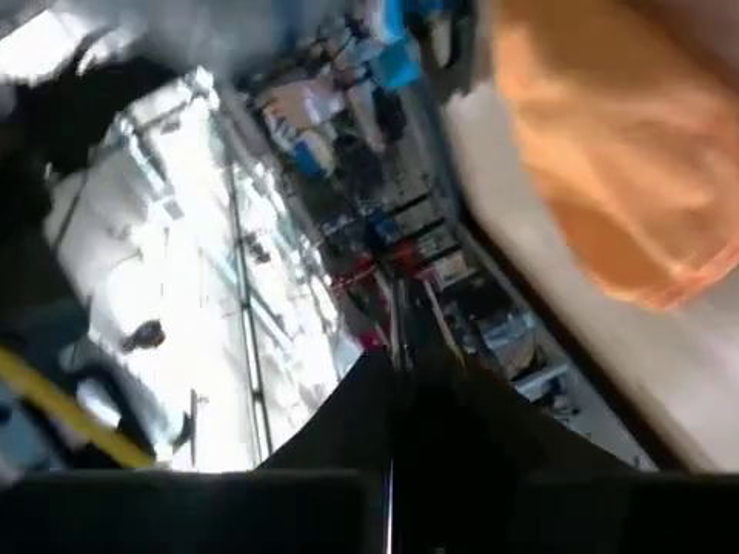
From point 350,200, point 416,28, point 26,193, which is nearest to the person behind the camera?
point 26,193

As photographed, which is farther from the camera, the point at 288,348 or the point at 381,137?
the point at 288,348

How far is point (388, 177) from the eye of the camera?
5.049m

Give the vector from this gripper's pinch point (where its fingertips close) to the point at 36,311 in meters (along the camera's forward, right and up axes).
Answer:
(0.004, -0.087, 0.012)

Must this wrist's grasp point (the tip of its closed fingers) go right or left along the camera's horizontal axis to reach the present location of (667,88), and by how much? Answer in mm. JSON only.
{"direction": "right", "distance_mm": 116}

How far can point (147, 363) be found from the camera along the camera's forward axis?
388.0cm

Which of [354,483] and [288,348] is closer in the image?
[354,483]

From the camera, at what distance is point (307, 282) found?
17.058ft

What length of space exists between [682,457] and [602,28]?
0.372m

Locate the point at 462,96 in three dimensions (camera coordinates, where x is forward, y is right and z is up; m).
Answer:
(0.496, 0.093, 0.180)

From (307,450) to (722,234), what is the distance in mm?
232

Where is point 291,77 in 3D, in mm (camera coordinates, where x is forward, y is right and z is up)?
(2233, -348, 891)

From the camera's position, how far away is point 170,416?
381.8 cm

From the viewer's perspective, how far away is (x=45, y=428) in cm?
13.8

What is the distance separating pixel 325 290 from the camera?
5253 mm

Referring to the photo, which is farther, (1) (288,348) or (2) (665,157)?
(1) (288,348)

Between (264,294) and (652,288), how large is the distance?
16.488 ft

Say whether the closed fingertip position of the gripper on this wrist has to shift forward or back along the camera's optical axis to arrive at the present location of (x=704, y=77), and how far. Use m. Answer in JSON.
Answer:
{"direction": "forward", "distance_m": 0.089}

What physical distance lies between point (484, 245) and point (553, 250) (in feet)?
0.768

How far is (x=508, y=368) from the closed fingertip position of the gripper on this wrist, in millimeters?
4302

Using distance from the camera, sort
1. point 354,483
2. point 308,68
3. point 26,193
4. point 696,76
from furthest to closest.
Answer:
point 308,68 > point 696,76 > point 26,193 > point 354,483

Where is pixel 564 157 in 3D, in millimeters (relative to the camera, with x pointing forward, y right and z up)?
(299, 117, 72)

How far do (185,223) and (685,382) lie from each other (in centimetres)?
501.3

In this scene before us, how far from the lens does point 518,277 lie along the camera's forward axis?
25.83 inches

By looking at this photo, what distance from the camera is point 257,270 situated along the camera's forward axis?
5.102 metres

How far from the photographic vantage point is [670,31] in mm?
215

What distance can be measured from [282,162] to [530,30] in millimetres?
4778
